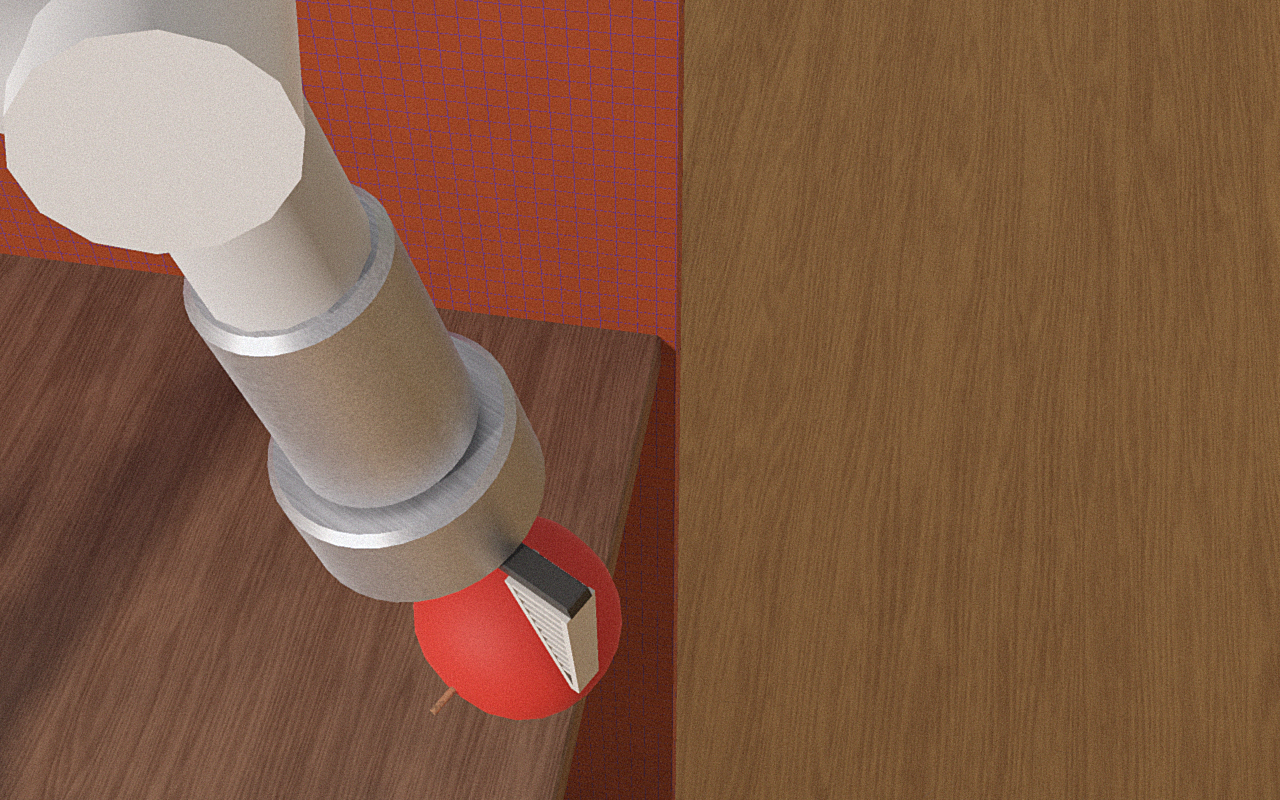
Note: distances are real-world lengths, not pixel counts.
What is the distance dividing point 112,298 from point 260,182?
86.4 cm

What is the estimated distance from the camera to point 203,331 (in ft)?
1.370

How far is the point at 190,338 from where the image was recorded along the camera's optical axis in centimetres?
115.3

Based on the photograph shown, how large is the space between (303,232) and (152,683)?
657 millimetres

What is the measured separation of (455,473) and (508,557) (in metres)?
0.037

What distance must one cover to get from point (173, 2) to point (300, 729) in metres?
0.692

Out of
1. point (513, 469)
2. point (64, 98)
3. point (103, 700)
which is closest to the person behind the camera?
point (64, 98)

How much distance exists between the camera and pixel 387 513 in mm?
470

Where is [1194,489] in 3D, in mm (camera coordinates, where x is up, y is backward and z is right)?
(-97, -1923, 598)

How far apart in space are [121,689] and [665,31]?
468 mm

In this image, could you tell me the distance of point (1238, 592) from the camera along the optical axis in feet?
6.030

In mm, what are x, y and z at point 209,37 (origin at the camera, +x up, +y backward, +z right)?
(67, -330, -80)

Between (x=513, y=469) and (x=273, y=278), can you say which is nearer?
(x=273, y=278)

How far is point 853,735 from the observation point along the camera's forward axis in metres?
1.736

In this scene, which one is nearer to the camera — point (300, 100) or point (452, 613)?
point (300, 100)

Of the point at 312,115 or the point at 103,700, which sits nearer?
the point at 312,115

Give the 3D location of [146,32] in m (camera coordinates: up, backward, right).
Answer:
(0.067, -0.325, -0.090)

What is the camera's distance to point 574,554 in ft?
1.866

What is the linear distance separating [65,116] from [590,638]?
245mm

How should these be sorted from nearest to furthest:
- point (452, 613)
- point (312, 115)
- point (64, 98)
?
point (64, 98) → point (312, 115) → point (452, 613)

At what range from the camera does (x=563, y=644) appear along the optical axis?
517mm

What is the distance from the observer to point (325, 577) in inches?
40.64

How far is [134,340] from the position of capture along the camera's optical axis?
1.152m
